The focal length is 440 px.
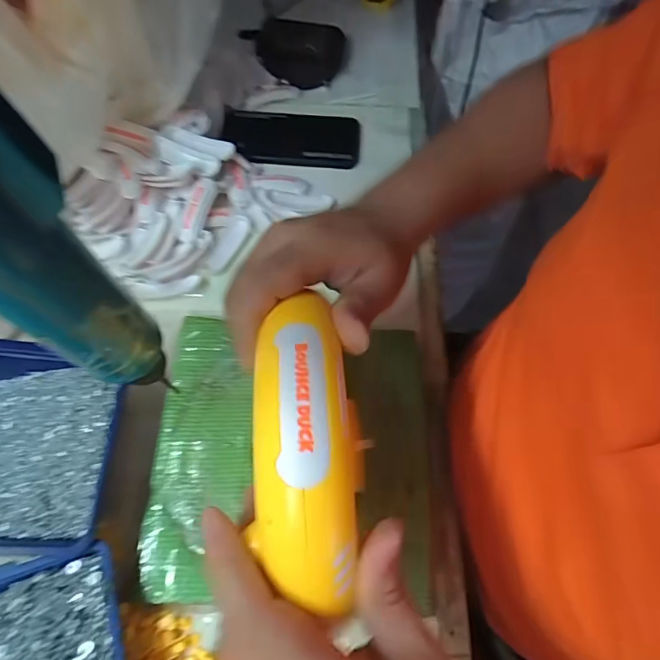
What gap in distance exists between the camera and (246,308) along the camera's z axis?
0.206 m

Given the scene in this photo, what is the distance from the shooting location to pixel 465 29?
2.140ft

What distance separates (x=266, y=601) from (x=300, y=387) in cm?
8.1

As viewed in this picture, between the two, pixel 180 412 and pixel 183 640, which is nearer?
pixel 183 640

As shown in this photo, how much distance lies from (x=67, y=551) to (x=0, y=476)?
8.2cm

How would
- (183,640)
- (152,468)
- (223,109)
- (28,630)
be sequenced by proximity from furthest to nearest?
(223,109)
(152,468)
(183,640)
(28,630)

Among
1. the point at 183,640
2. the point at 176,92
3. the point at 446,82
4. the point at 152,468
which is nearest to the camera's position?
the point at 183,640

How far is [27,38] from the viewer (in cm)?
36.5

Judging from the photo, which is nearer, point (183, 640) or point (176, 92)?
point (183, 640)

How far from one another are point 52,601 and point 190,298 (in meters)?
0.256

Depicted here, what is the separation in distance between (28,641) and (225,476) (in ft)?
0.504

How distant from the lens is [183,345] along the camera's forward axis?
0.395 metres

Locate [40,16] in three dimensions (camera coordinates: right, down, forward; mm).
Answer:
(-243, -263, 368)

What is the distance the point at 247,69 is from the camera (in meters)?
0.558

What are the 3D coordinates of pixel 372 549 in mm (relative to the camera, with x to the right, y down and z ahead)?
(17, 88, 175)

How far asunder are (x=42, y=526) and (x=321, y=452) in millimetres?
252

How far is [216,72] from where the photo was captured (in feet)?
1.722

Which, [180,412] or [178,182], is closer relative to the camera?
[180,412]

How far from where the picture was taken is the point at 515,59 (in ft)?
2.225

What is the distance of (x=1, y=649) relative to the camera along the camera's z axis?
0.278 meters

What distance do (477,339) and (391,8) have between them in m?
0.487

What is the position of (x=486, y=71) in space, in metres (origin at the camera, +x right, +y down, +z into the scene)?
(0.241, -0.397, 0.672)

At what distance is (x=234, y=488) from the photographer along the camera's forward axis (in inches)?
13.56
